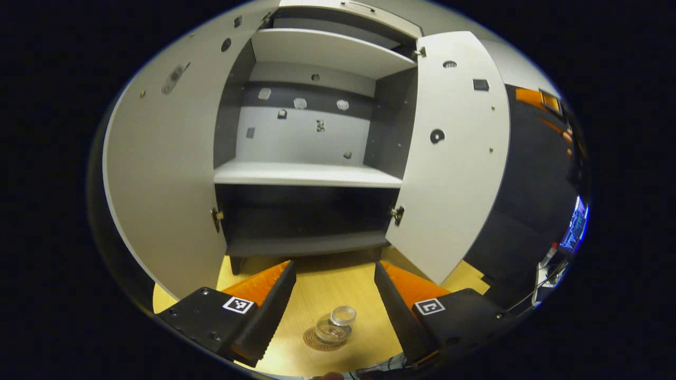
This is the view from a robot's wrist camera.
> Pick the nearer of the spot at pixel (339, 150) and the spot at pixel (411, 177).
the spot at pixel (411, 177)
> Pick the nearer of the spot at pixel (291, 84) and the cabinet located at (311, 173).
the cabinet located at (311, 173)
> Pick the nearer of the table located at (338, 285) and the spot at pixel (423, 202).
the spot at pixel (423, 202)
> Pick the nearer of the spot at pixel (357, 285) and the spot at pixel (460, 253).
the spot at pixel (460, 253)
